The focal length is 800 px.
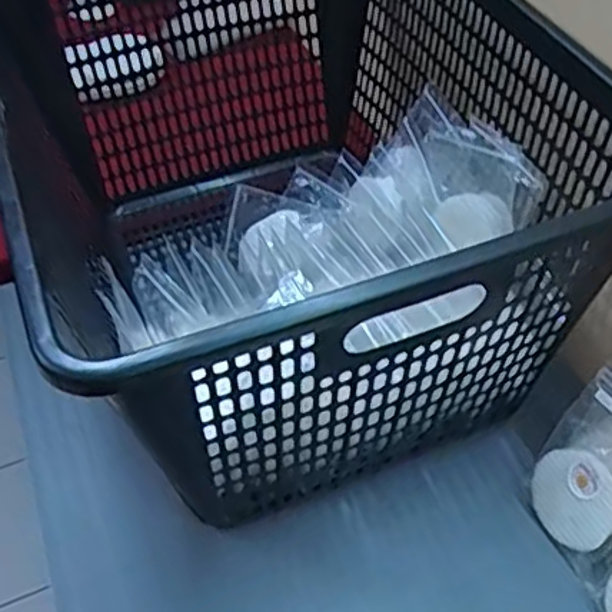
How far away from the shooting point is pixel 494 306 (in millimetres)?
516

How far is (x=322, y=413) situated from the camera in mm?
544

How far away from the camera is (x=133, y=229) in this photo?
0.951 m

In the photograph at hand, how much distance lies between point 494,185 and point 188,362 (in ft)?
1.354

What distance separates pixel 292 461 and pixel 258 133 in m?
0.503

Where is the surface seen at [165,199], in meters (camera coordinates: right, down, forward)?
(-0.170, -0.129, 0.971)

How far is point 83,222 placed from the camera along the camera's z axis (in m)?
0.939

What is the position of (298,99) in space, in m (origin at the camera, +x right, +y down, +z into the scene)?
(-0.009, -0.251, 0.964)

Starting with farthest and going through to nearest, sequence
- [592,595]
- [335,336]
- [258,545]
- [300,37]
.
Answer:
[300,37] → [258,545] → [592,595] → [335,336]

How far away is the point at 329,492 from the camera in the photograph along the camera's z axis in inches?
27.19

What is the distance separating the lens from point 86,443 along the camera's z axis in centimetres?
185.6

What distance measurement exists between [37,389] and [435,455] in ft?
3.985

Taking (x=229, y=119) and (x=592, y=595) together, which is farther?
(x=229, y=119)

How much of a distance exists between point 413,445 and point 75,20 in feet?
1.850

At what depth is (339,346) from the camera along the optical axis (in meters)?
0.479

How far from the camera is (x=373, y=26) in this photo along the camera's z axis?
0.888 metres

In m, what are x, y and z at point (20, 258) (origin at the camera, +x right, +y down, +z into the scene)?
(-0.160, -0.027, 0.456)

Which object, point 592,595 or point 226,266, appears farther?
point 226,266

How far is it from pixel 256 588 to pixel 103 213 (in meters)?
0.473

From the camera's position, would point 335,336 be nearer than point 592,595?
Yes

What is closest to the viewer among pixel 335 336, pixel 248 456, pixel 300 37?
pixel 335 336

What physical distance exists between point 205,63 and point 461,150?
1.131ft

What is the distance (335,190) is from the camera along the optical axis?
0.821 metres
